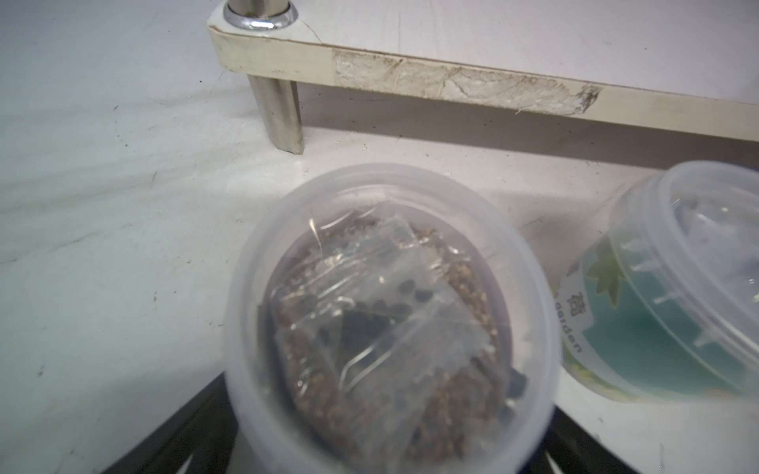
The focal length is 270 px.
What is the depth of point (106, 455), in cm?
8.6
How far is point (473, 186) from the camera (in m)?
0.163
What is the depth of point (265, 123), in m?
0.155
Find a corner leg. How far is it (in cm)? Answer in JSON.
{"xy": [275, 93], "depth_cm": 13.3}
